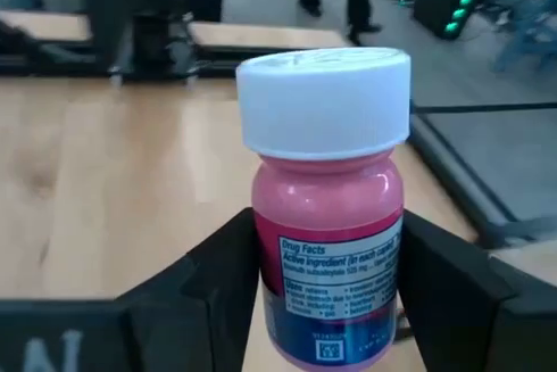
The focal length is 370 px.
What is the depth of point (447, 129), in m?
2.24
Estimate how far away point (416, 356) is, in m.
0.32
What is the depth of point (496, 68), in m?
3.06
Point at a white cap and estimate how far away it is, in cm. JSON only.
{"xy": [323, 97], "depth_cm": 7.0}
